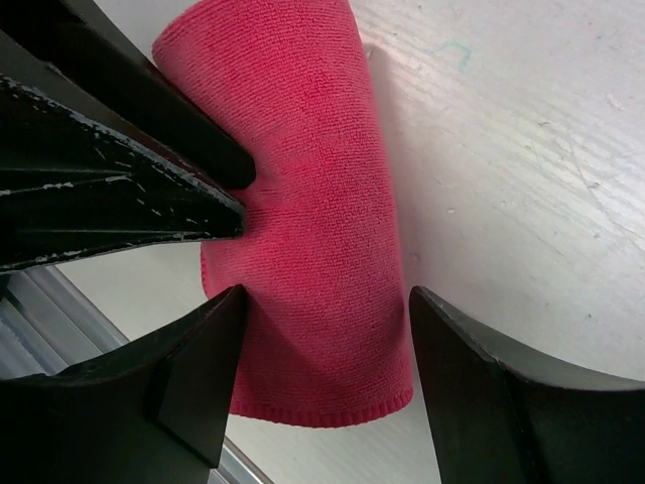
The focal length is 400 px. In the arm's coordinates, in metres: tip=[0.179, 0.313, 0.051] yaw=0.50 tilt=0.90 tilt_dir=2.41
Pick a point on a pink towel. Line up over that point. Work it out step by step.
Pink towel: at (274, 70)
Going straight down, the gripper lands at: (326, 296)
Error right in the image: about -0.011 m
Error up in the image: about 0.076 m
Image right, in the arm's axes = (cos(yaw), sin(yaw)) = (cos(0.50), sin(0.50)) = (0.878, 0.479)
Image up, in the arm's axes = (-sin(yaw), cos(yaw)) = (-0.479, 0.878)
Move = error right * image right + error up * image up = -0.011 * (0.878, 0.479) + 0.076 * (-0.479, 0.878) = (-0.046, 0.061) m
Target = tip + move = (0.179, 0.313) + (-0.046, 0.061) = (0.133, 0.374) m
Length of the move = sqrt((-0.046)^2 + 0.061^2) = 0.076 m
Lined up before the move (within 0.02 m)? 0.076 >= 0.02, so no
